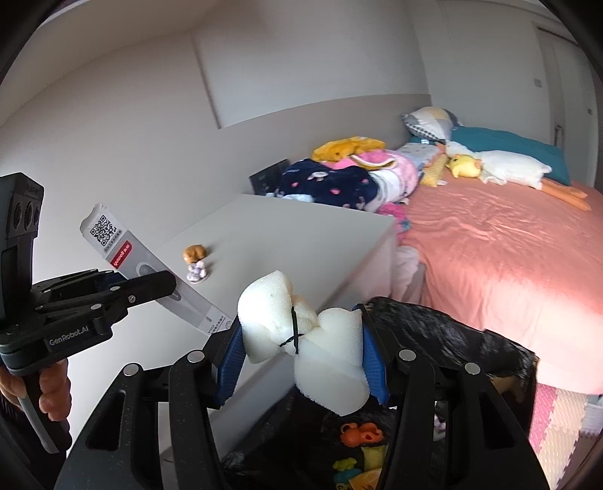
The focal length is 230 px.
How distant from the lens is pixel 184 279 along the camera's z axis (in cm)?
38.6

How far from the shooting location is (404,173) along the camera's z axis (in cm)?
84.6

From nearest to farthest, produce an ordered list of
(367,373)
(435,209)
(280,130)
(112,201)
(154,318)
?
(367,373)
(154,318)
(112,201)
(280,130)
(435,209)

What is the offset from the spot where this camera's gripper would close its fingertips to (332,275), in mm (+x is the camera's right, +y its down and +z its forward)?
(40, -8, 178)

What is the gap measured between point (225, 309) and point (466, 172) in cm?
137.3

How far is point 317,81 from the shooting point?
771 millimetres

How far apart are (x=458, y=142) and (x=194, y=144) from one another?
1.647 meters

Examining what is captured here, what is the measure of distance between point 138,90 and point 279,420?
2.443ft

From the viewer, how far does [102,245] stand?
0.358 feet

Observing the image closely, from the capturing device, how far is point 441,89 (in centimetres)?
174.7

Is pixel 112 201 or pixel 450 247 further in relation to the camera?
pixel 450 247

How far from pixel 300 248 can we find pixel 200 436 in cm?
34.0

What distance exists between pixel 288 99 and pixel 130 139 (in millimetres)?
556

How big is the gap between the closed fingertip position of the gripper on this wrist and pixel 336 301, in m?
0.171

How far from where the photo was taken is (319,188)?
603mm

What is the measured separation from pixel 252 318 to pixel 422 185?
1211 millimetres

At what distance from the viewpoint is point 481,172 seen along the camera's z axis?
985 millimetres

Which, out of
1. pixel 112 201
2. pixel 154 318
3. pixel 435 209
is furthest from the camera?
pixel 435 209

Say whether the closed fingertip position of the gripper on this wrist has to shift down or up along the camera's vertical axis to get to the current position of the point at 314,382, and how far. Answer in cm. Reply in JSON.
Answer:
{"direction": "down", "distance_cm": 2.1}

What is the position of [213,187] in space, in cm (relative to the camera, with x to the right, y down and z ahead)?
(-25.9, -19.4, 62.3)

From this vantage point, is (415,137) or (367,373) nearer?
(367,373)

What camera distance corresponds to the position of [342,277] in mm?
299

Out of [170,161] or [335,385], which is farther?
[170,161]

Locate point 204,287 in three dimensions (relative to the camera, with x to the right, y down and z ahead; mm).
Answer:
(-159, 55, 353)

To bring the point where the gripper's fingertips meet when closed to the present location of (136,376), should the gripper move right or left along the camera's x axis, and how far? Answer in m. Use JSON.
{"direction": "left", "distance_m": 0.058}

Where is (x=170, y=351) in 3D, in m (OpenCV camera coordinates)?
(-0.178, 0.132, 0.257)

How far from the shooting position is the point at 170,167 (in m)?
0.512
